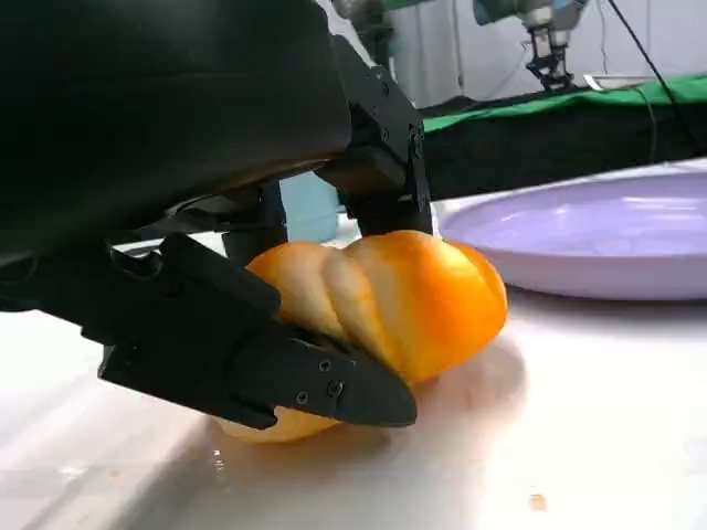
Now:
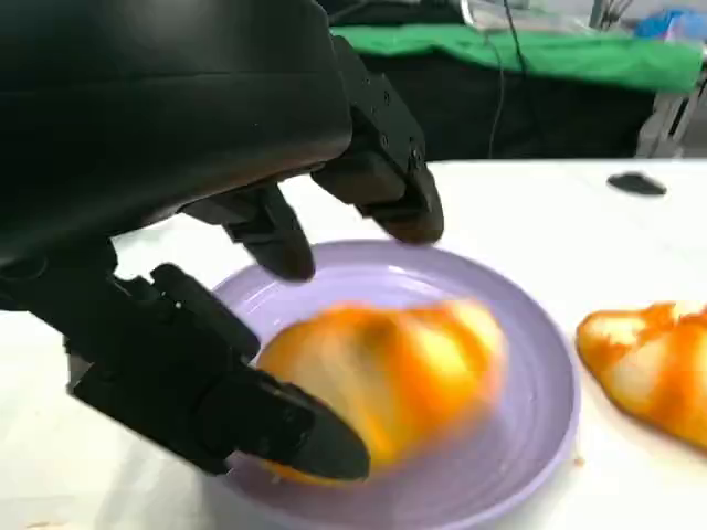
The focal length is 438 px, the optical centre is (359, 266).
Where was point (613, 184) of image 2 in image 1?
out of view
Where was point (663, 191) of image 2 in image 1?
out of view
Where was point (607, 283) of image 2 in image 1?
out of view
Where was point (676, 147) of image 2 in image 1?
out of view
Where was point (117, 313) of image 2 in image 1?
on the gripper
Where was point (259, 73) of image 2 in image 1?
on the gripper
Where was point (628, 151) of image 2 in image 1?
out of view
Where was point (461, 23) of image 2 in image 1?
[590, 91]
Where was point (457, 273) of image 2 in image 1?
[682, 190]
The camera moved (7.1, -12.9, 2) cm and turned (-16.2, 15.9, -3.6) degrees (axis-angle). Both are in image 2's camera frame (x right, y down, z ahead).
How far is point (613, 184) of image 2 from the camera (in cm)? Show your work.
Match in image 1: out of view, so can't triangulate
Depth by eye ≈ 46.1 cm
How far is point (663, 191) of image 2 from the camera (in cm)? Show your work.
Match in image 1: out of view, so can't triangulate
Depth by eye ≈ 44.7 cm
